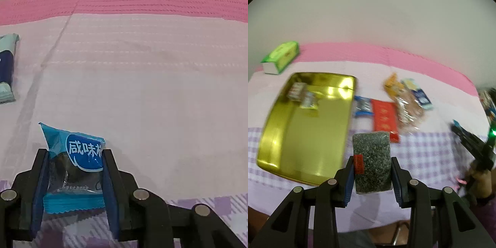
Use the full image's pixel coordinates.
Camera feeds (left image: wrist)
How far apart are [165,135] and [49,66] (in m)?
0.134

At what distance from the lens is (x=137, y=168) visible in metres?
0.136

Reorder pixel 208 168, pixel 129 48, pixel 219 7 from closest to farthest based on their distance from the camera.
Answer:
1. pixel 208 168
2. pixel 129 48
3. pixel 219 7

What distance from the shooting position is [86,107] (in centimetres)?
16.5

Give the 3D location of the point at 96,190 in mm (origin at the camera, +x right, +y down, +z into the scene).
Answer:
(-14, 37, 112)

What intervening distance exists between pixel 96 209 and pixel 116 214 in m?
0.046

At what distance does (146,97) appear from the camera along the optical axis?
172 millimetres

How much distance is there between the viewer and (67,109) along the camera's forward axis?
165 millimetres

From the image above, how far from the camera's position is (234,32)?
0.240 meters

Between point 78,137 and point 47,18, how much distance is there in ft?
0.798

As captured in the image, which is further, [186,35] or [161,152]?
[186,35]

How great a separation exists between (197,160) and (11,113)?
15.6 cm

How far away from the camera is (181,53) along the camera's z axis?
0.208 metres

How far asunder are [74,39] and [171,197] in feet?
0.650

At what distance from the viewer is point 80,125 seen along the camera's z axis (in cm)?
15.6

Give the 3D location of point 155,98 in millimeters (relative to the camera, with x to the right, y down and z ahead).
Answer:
(26, -21, 172)

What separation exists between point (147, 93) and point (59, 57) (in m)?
0.103

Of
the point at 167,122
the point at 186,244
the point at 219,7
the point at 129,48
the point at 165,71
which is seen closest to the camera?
the point at 186,244

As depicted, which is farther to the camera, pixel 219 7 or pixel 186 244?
pixel 219 7

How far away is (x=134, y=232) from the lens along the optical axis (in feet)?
0.238

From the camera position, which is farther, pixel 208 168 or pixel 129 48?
pixel 129 48

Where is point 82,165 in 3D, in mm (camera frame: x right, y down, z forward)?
(-21, 22, 106)

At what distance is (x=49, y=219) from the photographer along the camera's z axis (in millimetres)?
110
